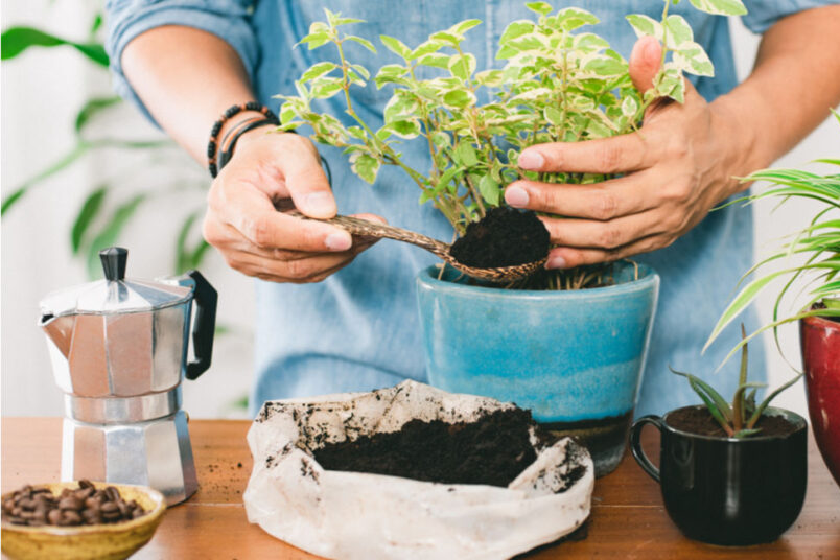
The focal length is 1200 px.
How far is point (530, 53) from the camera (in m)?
0.78
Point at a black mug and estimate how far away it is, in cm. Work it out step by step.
Position in the image: (728, 480)
Edge pixels: (638, 465), (803, 492)
Size in pixels = sqrt((803 - 638)^2 + (492 - 465)^2) = 167 px
Physical size ≈ 9.9 cm
Depth = focal length * physical size / size in pixels = 1200 * 9.9 / 167 = 71.1 cm
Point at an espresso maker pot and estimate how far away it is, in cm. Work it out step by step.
Position in the image: (130, 374)
Edge pixels: (125, 250), (130, 483)
Size in pixels = sqrt((130 - 125)^2 + (483 - 250)^2) = 233 px
Physical size ≈ 15.2 cm
Depth = focal length * physical size / size in pixels = 1200 * 15.2 / 233 = 78.3 cm
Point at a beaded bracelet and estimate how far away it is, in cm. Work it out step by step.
Position in the image: (219, 126)
Edge pixels: (208, 171), (259, 102)
Size in pixels = sqrt((259 - 208)^2 + (171 - 102)^2) = 86 px
Physical size ≈ 6.9 cm
Depth = focal length * physical size / size in pixels = 1200 * 6.9 / 86 = 96.3 cm
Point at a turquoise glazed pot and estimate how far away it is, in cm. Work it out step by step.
Position in the image: (544, 351)
Edge pixels: (420, 319), (640, 375)
Size in pixels = sqrt((640 - 420)^2 + (375 - 319)^2) = 227 px
Physical size ≈ 15.3 cm
Depth = focal length * physical size / size in pixels = 1200 * 15.3 / 227 = 80.9 cm
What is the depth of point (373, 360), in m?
1.07
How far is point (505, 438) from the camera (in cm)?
74.8
